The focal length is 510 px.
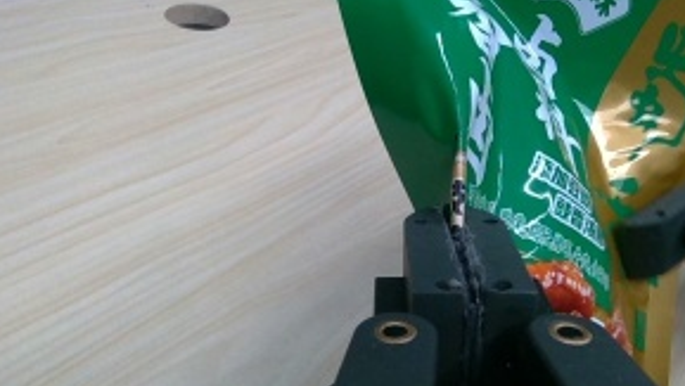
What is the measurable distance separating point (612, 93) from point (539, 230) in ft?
0.23

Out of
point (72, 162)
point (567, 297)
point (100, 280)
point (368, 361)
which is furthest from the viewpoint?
point (72, 162)

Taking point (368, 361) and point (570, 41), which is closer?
point (368, 361)

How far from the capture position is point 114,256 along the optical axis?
0.819ft

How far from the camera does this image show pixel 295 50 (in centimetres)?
42.2

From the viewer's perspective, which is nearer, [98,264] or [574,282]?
[574,282]

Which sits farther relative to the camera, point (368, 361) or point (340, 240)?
point (340, 240)

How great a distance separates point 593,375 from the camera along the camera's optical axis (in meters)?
0.06

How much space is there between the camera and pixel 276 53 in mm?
415

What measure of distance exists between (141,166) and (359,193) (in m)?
0.12

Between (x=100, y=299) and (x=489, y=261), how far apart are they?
197 mm

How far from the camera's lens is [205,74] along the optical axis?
1.235ft

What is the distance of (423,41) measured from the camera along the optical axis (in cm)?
11.9

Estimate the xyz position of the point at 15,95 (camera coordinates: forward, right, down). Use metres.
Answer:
(0.329, -0.191, -0.057)

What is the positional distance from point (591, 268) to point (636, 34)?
85mm

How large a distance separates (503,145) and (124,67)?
0.31m

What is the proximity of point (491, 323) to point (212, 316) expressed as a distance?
0.582ft

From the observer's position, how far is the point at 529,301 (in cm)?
7.6

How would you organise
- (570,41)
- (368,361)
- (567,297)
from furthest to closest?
(570,41)
(567,297)
(368,361)

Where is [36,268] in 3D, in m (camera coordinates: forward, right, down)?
(0.240, -0.133, 0.034)

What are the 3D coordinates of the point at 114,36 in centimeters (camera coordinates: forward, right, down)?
(39.7, -16.2, -11.3)

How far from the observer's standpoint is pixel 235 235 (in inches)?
10.56

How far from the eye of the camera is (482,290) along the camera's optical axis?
3.09 inches
